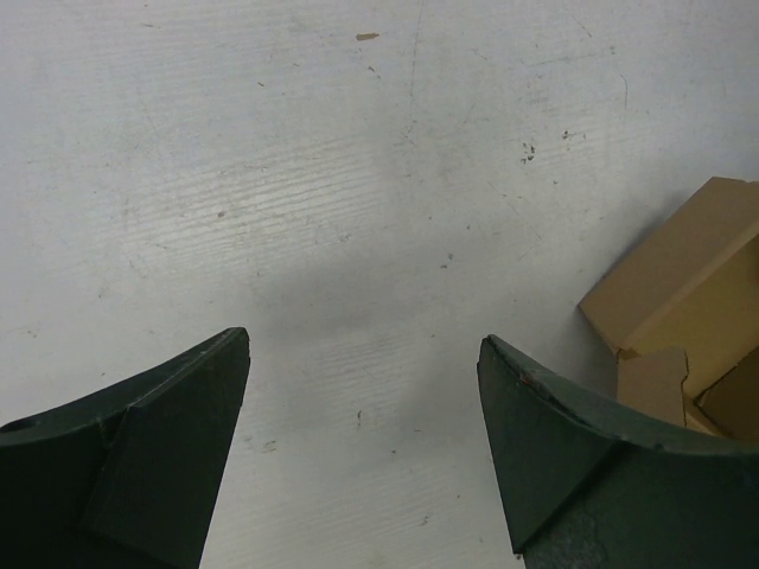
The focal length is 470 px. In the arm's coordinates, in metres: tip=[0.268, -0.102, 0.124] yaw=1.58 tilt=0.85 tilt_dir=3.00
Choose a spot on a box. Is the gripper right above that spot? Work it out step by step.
Box: at (702, 382)
Going straight down, the gripper lands at: (336, 310)
Error right in the image ≈ 0.234 m
Error up in the image ≈ -0.048 m
Image right, in the arm's axes = (cos(yaw), sin(yaw)) = (cos(1.58), sin(1.58)) = (-0.009, 1.000)
Image up, in the arm's axes = (-sin(yaw), cos(yaw)) = (-1.000, -0.009)
Move = error right × image right + error up × image up = 0.234 × (-0.009, 1.000) + (-0.048) × (-1.000, -0.009) = (0.046, 0.234) m
New position = tip + move = (0.268, -0.102) + (0.046, 0.234) = (0.314, 0.132) m
Distance to move = √(0.046² + 0.234²) = 0.238 m
Lined up (within 0.02 m)? 0.238 ≥ 0.02, so no
